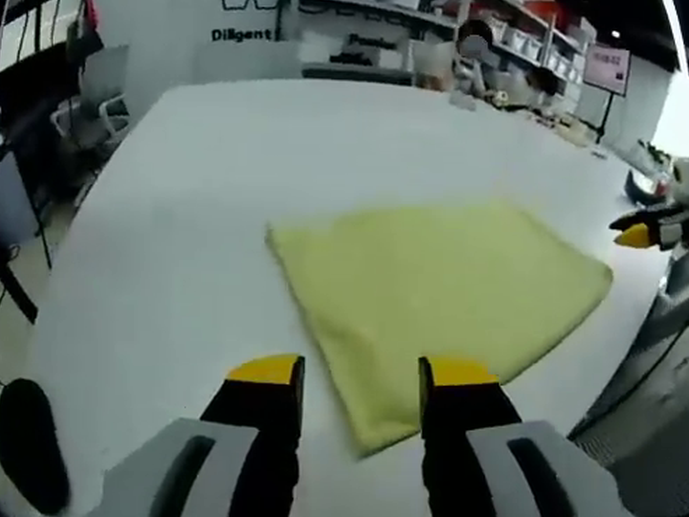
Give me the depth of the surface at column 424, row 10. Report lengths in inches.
87.8
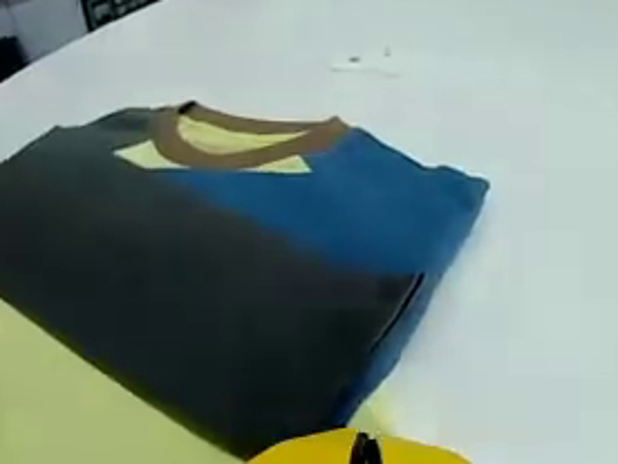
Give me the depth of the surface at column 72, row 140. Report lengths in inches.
13.0
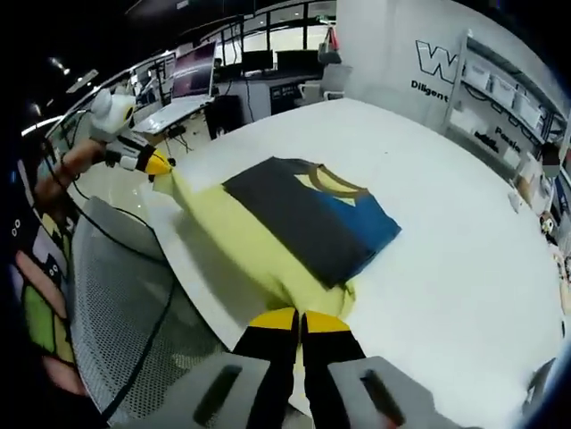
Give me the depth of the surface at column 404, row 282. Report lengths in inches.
9.6
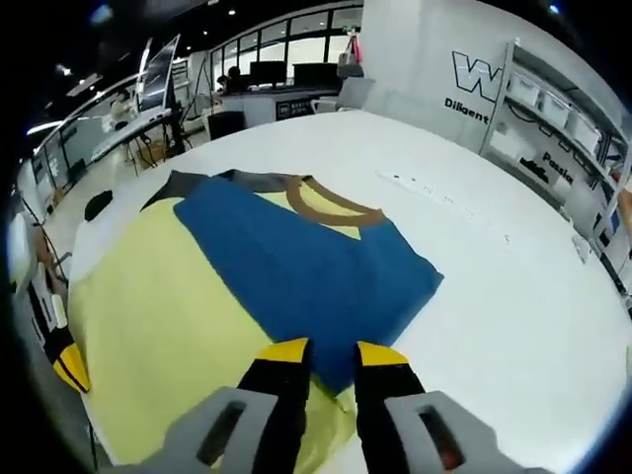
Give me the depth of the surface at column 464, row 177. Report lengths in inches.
15.9
